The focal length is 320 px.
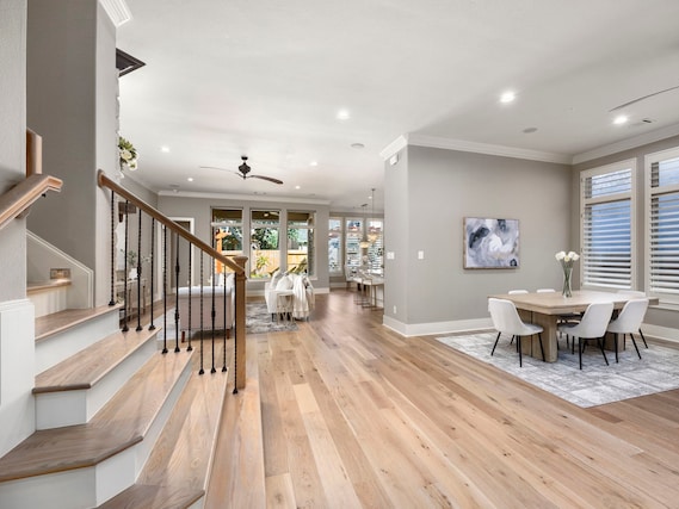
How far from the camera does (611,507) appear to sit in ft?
5.07

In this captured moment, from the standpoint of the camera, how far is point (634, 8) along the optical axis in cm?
228

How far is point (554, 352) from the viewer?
3.67m

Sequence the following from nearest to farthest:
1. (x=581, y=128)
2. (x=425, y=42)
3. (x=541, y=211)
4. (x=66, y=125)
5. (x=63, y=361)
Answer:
1. (x=63, y=361)
2. (x=66, y=125)
3. (x=425, y=42)
4. (x=581, y=128)
5. (x=541, y=211)

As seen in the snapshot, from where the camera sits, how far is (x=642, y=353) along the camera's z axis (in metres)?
3.94

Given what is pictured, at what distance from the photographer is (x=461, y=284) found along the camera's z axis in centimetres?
521

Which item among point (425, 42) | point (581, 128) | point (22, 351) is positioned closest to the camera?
point (22, 351)

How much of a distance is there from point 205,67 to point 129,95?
125 centimetres

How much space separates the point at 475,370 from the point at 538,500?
1.91 meters

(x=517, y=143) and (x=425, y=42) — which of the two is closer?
(x=425, y=42)

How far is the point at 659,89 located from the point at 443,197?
2734 millimetres

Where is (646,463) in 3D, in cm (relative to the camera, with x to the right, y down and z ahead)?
(190, 129, 186)

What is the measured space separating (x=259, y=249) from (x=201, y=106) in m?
6.37

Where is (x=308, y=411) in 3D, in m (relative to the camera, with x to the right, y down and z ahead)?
(-0.25, 1.30, 2.62)

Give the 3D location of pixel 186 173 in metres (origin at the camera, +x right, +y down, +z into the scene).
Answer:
(-3.37, -1.80, 7.17)

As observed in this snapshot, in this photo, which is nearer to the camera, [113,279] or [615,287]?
[113,279]

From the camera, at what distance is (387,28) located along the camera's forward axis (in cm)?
255

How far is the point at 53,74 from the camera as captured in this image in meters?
2.26

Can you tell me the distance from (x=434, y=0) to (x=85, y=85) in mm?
2548

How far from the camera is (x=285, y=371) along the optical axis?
354 centimetres

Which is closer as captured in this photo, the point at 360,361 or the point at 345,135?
the point at 360,361

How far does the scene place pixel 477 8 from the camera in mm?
2322

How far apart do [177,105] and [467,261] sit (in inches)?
186
